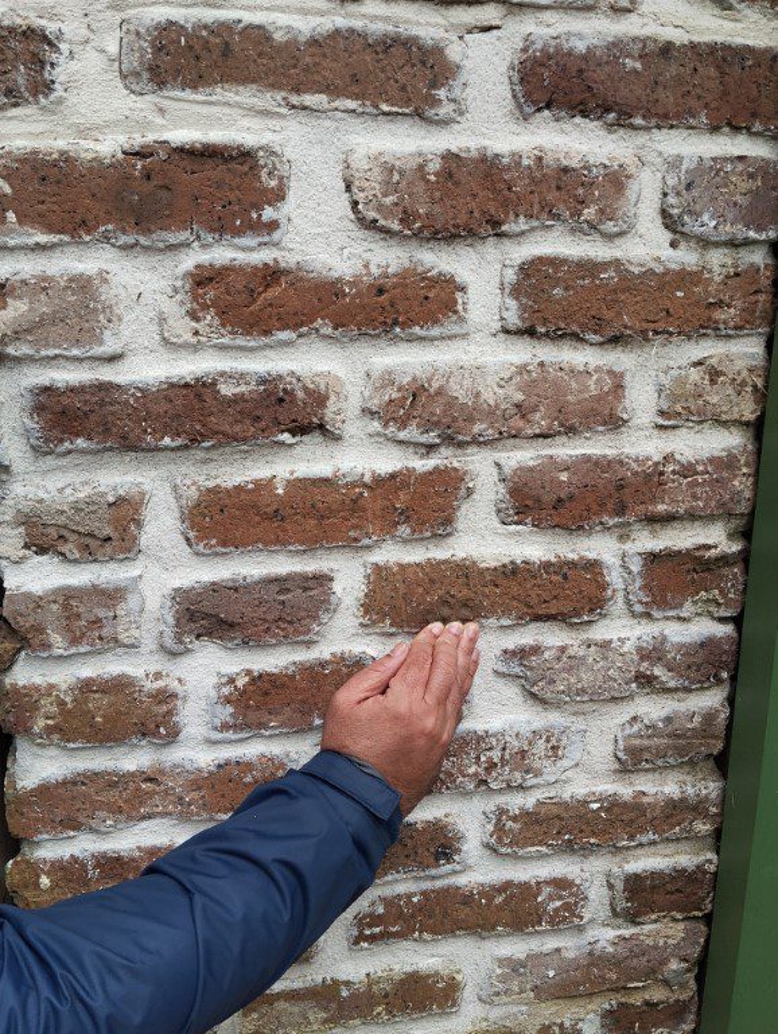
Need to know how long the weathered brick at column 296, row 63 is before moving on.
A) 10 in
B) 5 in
A
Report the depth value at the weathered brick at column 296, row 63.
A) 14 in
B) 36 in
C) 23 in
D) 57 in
B
